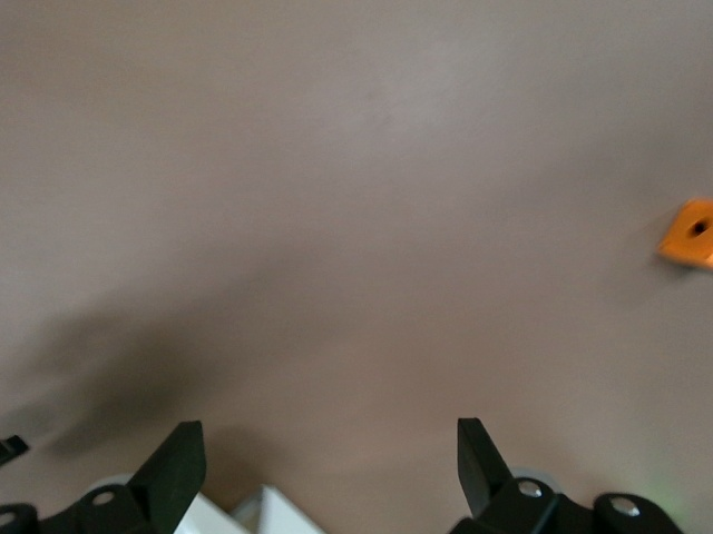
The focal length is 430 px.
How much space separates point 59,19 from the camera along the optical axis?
1.384 ft

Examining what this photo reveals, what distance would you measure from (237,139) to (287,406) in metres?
0.32

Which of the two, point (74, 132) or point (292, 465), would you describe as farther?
point (292, 465)

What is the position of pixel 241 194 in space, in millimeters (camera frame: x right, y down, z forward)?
(-131, -83, 478)

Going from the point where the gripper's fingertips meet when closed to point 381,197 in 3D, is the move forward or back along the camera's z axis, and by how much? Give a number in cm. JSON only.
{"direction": "forward", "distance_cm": 33.3}

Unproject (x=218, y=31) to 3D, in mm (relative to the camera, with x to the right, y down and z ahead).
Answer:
(-145, -245, 441)

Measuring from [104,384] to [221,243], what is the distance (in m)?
0.22

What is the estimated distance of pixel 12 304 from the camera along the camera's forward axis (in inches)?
18.46

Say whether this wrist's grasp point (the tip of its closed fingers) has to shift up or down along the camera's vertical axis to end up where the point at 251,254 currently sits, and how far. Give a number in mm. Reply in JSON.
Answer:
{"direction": "up", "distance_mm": 76}

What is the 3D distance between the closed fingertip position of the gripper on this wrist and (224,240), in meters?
0.36

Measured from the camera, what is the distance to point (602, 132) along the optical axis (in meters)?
0.51

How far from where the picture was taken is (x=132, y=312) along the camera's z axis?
0.49 meters

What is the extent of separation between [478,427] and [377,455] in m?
0.46

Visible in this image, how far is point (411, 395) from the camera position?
1.812ft

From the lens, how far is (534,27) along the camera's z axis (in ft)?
1.57

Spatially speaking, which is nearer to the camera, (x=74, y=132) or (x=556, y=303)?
(x=74, y=132)

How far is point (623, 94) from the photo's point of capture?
50.5 centimetres

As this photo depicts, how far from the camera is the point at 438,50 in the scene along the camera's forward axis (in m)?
0.47

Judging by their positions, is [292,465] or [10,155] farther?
[292,465]

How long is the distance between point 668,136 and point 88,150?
26.32 inches

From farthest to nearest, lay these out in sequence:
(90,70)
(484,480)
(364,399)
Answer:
(364,399), (90,70), (484,480)

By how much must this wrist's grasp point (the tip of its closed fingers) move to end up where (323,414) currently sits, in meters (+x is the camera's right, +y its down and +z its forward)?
(-0.034, 0.124, 0.379)

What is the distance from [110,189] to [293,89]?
0.734 ft

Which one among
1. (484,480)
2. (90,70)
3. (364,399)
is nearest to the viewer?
(484,480)

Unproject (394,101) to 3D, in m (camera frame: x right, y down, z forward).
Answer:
(0.040, -0.186, 0.478)

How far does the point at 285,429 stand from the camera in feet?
1.78

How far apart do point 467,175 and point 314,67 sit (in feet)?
0.69
